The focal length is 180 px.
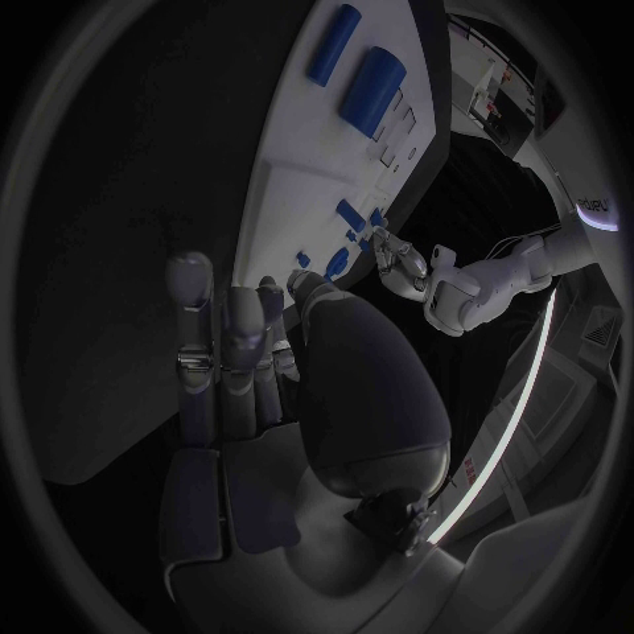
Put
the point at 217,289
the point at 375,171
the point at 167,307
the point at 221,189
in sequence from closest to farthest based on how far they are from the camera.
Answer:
the point at 221,189, the point at 167,307, the point at 217,289, the point at 375,171

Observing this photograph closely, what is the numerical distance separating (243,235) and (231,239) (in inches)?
0.59

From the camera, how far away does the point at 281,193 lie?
0.416ft

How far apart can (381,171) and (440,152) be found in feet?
1.203

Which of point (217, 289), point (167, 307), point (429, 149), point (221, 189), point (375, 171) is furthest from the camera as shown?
point (429, 149)

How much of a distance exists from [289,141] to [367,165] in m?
0.138

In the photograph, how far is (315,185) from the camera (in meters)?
0.147

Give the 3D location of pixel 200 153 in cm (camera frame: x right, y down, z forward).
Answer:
(-6.9, -8.0, 7.8)

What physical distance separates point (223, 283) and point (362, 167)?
0.667 ft

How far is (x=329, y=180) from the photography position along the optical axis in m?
0.155

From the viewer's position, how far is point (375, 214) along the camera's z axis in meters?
0.310

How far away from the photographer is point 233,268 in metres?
0.172

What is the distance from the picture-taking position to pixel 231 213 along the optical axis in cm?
12.9

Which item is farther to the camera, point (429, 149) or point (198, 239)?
point (429, 149)

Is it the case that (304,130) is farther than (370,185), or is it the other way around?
(370,185)

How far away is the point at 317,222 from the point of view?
0.633 feet

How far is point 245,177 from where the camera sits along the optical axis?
4.50 inches

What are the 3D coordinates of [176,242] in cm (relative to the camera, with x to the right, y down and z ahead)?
(-10.1, -4.5, 10.4)

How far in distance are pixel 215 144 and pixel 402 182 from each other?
0.370 meters

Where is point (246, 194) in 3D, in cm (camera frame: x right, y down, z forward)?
(-5.4, -8.0, 12.6)

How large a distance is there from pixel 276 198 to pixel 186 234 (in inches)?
2.88

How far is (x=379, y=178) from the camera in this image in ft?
0.787

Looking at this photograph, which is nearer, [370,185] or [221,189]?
[221,189]
